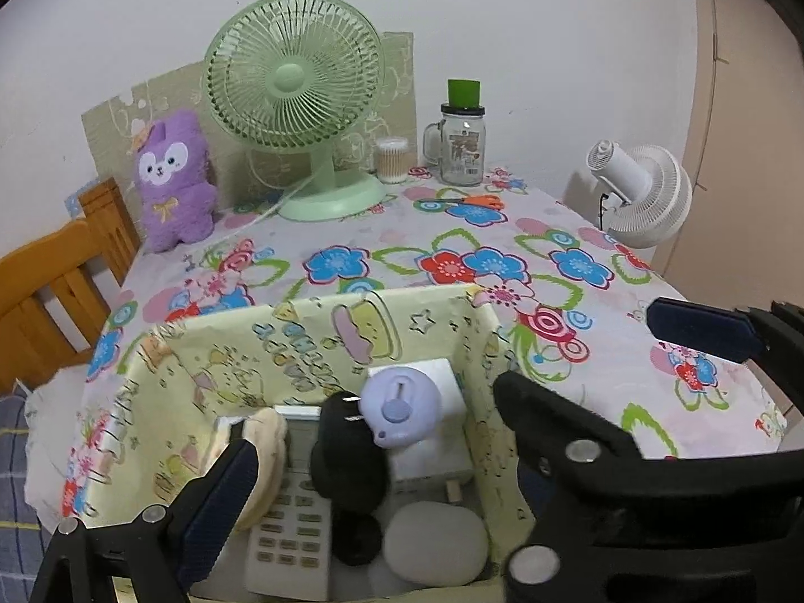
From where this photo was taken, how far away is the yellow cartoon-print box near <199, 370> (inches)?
7.6 inches
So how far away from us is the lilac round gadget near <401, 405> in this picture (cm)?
15.8 centimeters
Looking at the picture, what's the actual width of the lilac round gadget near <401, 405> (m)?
0.039 meters
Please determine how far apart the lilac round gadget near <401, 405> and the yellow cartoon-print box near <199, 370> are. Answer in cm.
12.9 centimeters
